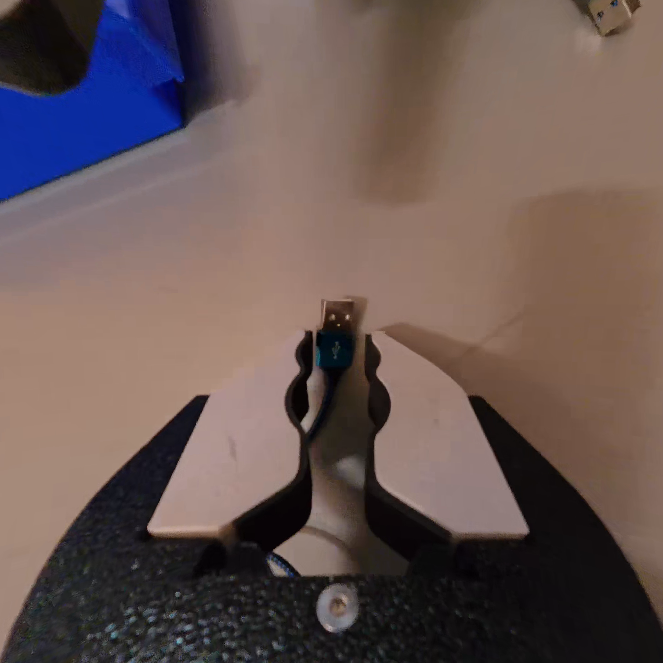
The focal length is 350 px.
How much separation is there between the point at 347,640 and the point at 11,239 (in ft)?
0.84

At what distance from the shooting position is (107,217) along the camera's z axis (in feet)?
0.62

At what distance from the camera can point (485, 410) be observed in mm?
86

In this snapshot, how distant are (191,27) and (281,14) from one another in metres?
0.04

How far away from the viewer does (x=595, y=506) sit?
12.0 centimetres

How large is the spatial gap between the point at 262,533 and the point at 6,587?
0.757ft

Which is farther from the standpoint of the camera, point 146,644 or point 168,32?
point 168,32

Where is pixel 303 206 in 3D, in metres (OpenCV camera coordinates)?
(-0.011, -0.053, 0.161)

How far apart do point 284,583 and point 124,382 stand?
0.531 feet

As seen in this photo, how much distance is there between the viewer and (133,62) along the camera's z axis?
13.9 centimetres

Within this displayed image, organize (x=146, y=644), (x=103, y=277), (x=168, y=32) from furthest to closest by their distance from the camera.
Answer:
(x=103, y=277), (x=168, y=32), (x=146, y=644)

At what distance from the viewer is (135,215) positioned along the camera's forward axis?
18.4 cm

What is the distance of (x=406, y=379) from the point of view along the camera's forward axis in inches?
3.87

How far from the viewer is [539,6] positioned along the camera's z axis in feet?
0.47

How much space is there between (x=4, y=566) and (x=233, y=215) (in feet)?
0.75

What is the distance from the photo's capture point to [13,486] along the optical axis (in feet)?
0.63

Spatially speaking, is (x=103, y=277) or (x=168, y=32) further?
(x=103, y=277)

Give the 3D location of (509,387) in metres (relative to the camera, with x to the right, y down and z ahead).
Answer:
(0.068, 0.022, 0.132)

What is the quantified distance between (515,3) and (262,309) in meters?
0.15

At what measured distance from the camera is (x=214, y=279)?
170 millimetres

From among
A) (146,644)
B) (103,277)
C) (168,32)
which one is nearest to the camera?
(146,644)

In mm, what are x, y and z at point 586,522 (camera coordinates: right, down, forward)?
(46, 35, 60)
